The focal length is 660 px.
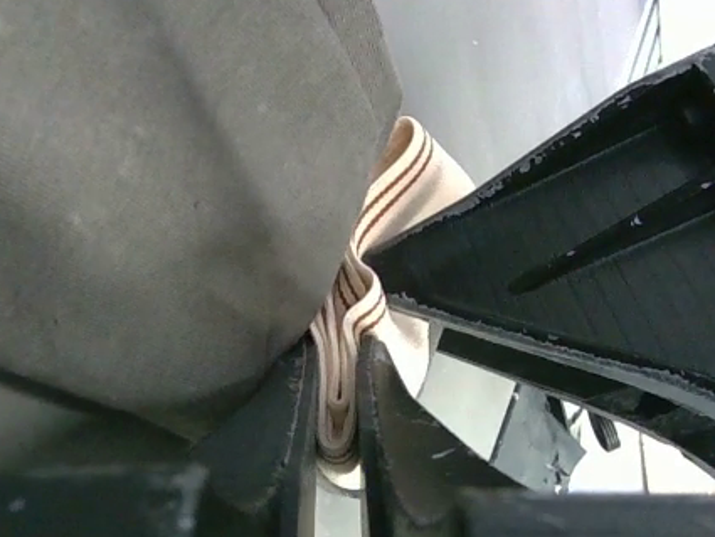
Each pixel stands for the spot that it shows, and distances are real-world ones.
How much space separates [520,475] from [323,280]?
0.219m

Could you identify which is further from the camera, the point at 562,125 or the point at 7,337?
the point at 562,125

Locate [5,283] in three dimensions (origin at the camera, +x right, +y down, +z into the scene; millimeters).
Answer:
(-47, 2, 86)

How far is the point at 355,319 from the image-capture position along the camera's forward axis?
142 millimetres

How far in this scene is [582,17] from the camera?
374mm

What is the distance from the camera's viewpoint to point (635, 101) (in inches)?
5.25

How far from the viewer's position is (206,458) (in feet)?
0.267

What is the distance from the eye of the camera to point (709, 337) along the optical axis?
12.4cm

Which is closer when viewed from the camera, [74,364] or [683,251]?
[74,364]

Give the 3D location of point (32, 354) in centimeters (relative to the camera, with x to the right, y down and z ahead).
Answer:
(-4.7, 1.2, 9.2)

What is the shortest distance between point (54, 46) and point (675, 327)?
4.60 inches

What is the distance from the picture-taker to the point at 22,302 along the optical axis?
0.088 m

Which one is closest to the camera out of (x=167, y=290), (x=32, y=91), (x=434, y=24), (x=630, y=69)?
(x=32, y=91)

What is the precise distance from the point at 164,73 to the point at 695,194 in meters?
0.100

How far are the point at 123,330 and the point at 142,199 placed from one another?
21mm

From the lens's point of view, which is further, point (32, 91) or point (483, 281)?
point (483, 281)

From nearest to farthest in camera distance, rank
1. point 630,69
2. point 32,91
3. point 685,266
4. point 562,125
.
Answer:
point 32,91 < point 685,266 < point 562,125 < point 630,69

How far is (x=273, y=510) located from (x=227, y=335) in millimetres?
60

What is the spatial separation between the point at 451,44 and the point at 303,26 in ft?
0.387

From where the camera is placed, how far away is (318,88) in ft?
0.418

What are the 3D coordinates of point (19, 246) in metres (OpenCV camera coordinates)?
(-0.045, -0.003, 0.085)

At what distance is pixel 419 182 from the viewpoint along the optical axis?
15.7 cm

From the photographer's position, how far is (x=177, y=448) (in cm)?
12.4
